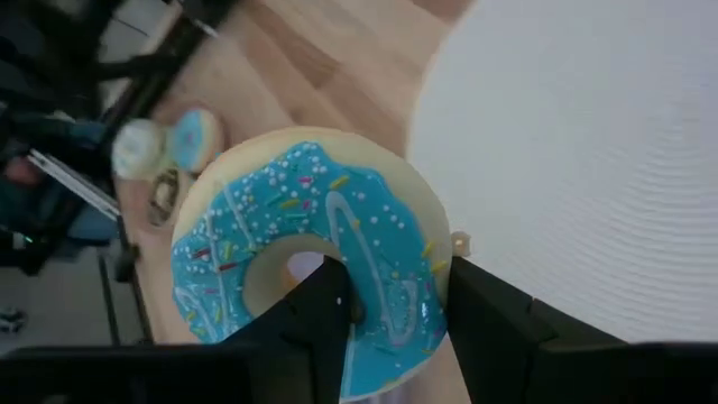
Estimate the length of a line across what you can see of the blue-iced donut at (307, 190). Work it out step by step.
Real size ≈ 7.0 cm
Edges: (185, 200), (441, 304)
Apparent size = √((441 - 185)² + (304 - 200)²) = 276 px
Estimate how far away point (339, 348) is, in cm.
8.3
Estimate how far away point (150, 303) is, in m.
0.48
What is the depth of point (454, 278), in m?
0.09
